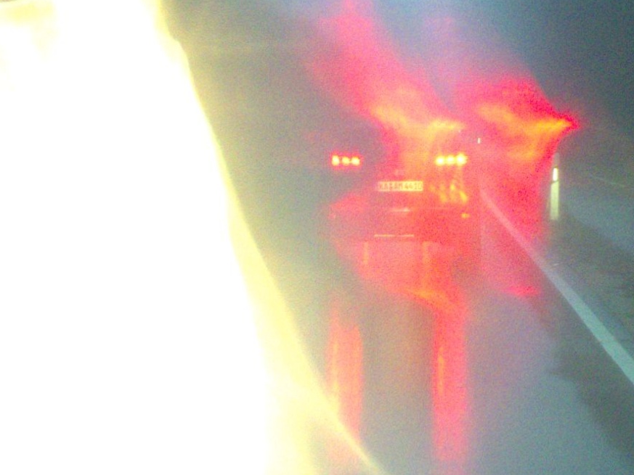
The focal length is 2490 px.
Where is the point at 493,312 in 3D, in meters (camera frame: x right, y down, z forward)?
(1.81, 0.76, 25.48)

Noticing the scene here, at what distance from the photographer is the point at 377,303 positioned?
2559 centimetres

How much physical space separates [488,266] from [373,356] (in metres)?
1.49

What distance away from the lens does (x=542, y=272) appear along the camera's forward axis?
2540 cm

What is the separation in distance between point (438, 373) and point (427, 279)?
0.99 meters

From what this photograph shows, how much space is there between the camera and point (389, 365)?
2546cm

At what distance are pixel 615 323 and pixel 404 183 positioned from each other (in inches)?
278

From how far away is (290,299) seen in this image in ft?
83.5

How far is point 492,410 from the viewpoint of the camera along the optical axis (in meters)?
25.5

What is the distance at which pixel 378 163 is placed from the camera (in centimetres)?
2548

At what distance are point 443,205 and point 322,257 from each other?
1350 mm

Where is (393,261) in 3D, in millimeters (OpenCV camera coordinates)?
(782, 245, 25516)

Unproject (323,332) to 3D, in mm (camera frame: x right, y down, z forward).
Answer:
(68, 962, 25494)

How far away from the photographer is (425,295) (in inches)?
1008

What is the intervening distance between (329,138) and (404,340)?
219cm

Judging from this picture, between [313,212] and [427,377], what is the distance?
2.04 metres

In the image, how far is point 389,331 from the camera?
25462 millimetres

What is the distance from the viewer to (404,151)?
25.4 meters
